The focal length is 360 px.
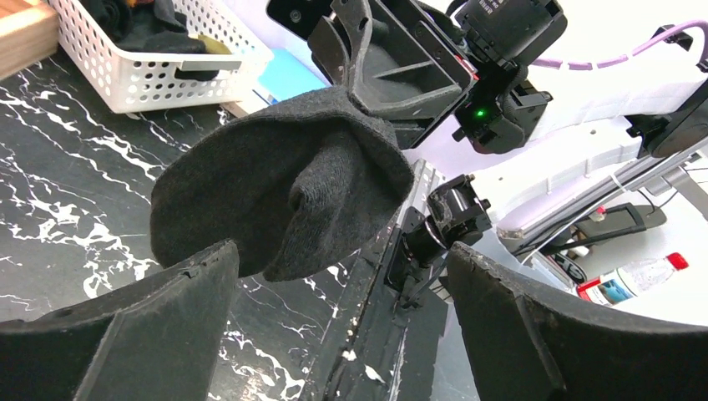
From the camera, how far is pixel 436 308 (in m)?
0.54

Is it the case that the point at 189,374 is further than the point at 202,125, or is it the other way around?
the point at 202,125

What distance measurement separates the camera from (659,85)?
358mm

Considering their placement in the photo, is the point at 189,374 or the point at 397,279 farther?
the point at 397,279

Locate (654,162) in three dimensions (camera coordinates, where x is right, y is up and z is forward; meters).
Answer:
(0.555, 0.075, 0.642)

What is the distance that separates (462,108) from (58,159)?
389mm

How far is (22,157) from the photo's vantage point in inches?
13.02

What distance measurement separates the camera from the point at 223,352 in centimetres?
33.0

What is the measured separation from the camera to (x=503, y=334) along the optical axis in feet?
0.31

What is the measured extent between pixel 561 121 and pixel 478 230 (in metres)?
0.19

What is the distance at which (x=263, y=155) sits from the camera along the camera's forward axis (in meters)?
0.16

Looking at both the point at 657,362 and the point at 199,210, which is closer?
the point at 657,362

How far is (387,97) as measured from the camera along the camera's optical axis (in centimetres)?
17.0

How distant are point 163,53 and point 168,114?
0.317ft

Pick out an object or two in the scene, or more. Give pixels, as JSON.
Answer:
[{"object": "sock", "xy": [284, 200]}]

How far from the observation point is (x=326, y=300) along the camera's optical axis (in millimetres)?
436

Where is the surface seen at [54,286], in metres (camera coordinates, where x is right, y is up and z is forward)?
(-0.235, -0.066, 0.286)

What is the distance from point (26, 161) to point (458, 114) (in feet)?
1.32
